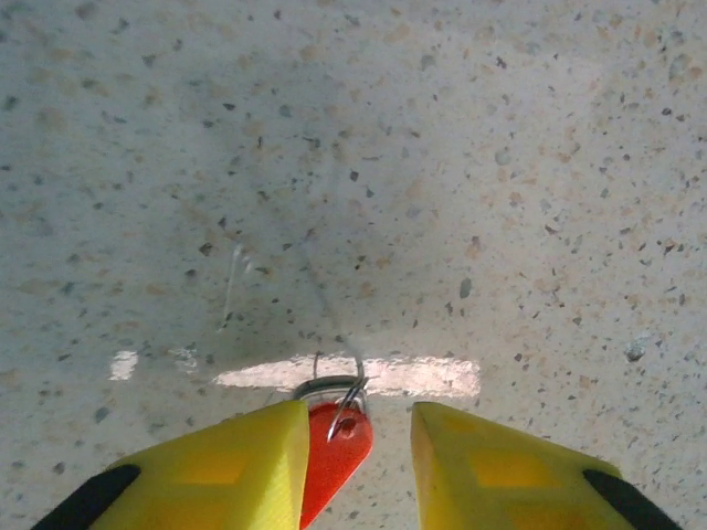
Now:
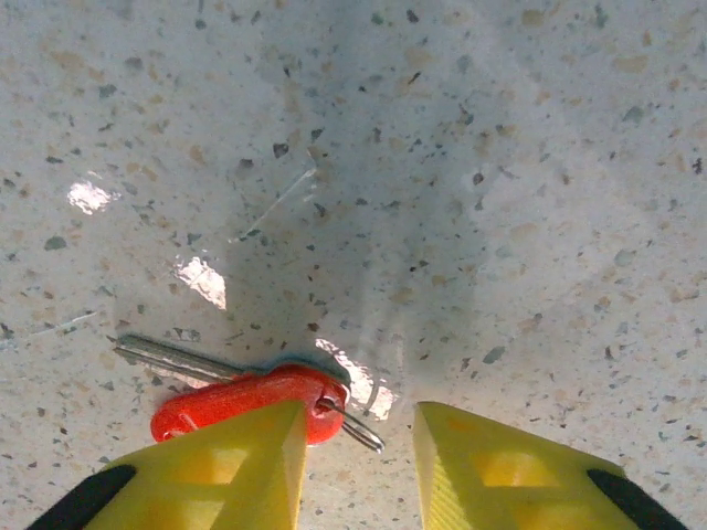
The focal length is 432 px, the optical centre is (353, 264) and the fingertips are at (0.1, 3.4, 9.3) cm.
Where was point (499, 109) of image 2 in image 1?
[333, 122]
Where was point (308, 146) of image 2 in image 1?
[223, 234]
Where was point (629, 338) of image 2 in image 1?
[555, 209]
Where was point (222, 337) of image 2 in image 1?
[259, 404]
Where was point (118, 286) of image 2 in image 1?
[163, 416]
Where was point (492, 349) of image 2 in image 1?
[460, 284]
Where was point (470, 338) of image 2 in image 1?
[437, 287]
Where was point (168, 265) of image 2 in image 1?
[186, 378]
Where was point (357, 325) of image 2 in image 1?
[349, 332]
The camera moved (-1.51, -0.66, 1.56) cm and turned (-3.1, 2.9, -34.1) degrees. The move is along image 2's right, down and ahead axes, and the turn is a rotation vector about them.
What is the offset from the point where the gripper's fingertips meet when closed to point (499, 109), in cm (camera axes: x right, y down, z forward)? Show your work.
In image 1: (333, 122)
Lens distortion: small
Corrected for the turn = (333, 122) rotated by (3.1, -2.9, 34.1) degrees = (403, 104)
Shift in x = 403 − 499 = -96 px
Pixels from centre = 403 − 353 = 50 px
Depth = (focal length × move right − pixels from centre × move ahead) / shift = (432 × (-1.51) − 50 × 1.56) / (-96) = (-652.32 − 78) / (-96) = -730.32 / (-96) = 7.6 cm
Right of the camera = (x − centre x) × depth / focal length = (499 − 353) × 7.6 / 432 = 2.6 cm
Down from the camera = (y − centre y) × depth / focal length = (109 − 264) × 7.6 / 432 = -2.7 cm
Offset = (right, down, depth) − fingertips = (2.6, -2.7, 7.6) − (0.1, 3.4, 9.3) = (2.5, -6.1, -1.7) cm
Is that point where the fingertips would close? no
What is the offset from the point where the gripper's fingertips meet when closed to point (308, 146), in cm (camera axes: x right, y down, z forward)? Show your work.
In image 1: (223, 234)
Lens distortion: small
Corrected for the turn = (223, 234) rotated by (3.1, -2.9, 34.1) degrees = (246, 135)
Shift in x = 246 − 308 = -62 px
Pixels from centre = 246 − 353 = -107 px
Depth = (focal length × move right − pixels from centre × move ahead) / shift = (432 × (-1.51) − (-107) × 1.56) / (-62) = (-652.32 − (-166.92)) / (-62) = -485.4 / (-62) = 7.8 cm
Right of the camera = (x − centre x) × depth / focal length = (308 − 353) × 7.8 / 432 = -0.8 cm
Down from the camera = (y − centre y) × depth / focal length = (146 − 264) × 7.8 / 432 = -2.1 cm
Offset = (right, down, depth) − fingertips = (-0.8, -2.1, 7.8) − (0.1, 3.4, 9.3) = (-0.9, -5.5, -1.5) cm
Is that point where the fingertips would close? no
